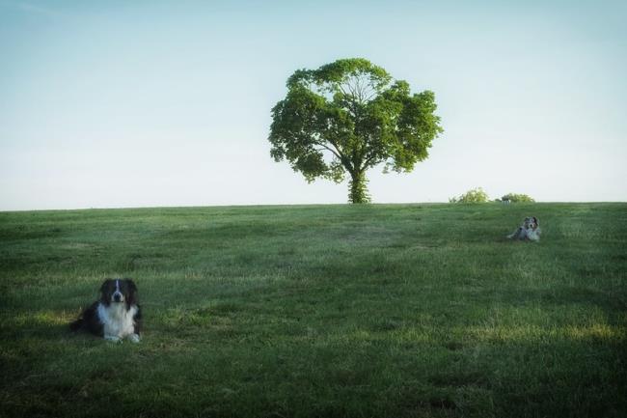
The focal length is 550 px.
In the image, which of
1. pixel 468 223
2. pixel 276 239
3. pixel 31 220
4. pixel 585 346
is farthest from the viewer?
pixel 31 220

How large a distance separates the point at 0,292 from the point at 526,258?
579 inches

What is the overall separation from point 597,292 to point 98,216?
31492 millimetres

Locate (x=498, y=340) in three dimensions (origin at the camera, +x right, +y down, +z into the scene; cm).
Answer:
(297, 211, 880)

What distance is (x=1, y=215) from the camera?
3809 cm

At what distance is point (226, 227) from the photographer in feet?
91.8

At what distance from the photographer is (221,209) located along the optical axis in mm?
43406

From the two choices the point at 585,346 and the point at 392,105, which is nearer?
the point at 585,346

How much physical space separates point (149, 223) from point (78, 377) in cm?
2386

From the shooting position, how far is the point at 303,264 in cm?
1700

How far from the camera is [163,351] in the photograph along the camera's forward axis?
8.87 m

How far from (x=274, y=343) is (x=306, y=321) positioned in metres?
1.48

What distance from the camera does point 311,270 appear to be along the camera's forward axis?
629 inches

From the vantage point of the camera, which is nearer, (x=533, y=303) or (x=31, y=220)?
(x=533, y=303)

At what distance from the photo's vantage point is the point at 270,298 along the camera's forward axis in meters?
12.6

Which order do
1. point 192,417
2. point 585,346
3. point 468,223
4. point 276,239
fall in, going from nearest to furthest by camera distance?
1. point 192,417
2. point 585,346
3. point 276,239
4. point 468,223

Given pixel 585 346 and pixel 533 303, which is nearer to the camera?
pixel 585 346

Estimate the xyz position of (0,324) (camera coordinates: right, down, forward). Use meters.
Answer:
(-6.03, 2.23, 10.57)

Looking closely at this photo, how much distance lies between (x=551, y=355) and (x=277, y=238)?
1623 cm

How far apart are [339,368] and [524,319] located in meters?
4.26

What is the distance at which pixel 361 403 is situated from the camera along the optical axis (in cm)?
644

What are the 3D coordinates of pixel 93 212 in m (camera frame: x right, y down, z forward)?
(-16.04, 0.28, 39.91)

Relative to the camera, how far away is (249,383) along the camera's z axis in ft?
23.4
